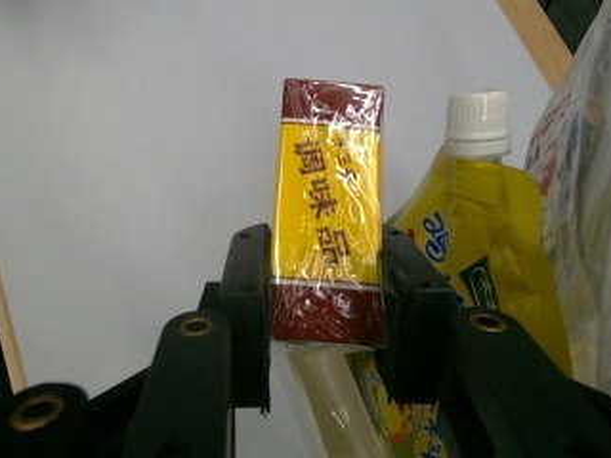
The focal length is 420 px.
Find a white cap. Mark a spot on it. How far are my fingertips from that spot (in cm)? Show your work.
Where the fingertips would meet: at (312, 253), depth ~ 11.2 cm
White cap: at (478, 109), depth ~ 13.3 cm
Forward = object depth - fingertip depth = 13.3 - 11.2 = 2.1 cm
Right of the fingertips ~ 5.5 cm
Down from the fingertips ~ -4.5 cm
Straight-line distance = sqrt(forward**2 + right**2 + down**2) = sqrt(2.1**2 + 5.5**2 + (-4.5)**2) = 7.4 cm
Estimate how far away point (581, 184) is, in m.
0.125
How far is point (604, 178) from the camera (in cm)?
11.4
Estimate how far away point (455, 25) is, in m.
0.415
